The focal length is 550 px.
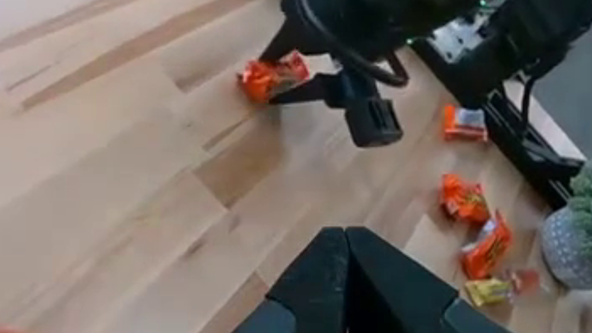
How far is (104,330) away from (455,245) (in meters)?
0.35

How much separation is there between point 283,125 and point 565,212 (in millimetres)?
343

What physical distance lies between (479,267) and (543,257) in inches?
5.40

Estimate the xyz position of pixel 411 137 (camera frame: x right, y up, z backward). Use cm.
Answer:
(12.3, 3.1, -58.2)

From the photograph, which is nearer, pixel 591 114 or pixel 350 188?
pixel 350 188

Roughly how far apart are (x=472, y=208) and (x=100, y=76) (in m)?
0.38

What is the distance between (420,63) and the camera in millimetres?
670

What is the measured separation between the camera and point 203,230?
0.39 meters

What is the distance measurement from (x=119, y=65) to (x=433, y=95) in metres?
0.39

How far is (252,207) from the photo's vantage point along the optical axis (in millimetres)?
420

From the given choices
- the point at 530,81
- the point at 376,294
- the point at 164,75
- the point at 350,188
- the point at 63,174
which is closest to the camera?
the point at 376,294

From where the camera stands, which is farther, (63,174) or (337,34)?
(337,34)

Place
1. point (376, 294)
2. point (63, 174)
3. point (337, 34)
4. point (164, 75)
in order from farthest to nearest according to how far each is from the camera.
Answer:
point (164, 75) → point (337, 34) → point (63, 174) → point (376, 294)

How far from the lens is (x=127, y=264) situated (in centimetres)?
34.3

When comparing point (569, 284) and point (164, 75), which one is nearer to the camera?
point (164, 75)

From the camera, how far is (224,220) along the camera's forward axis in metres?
0.40

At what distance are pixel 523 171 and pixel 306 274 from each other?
666mm

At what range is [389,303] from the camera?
74 millimetres

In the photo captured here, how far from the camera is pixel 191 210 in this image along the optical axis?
0.39m

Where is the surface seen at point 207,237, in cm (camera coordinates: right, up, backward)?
(-6.2, -5.0, -38.5)

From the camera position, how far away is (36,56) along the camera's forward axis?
373mm

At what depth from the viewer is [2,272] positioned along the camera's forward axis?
300 millimetres

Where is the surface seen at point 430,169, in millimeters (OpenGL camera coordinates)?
(141, -3, -576)
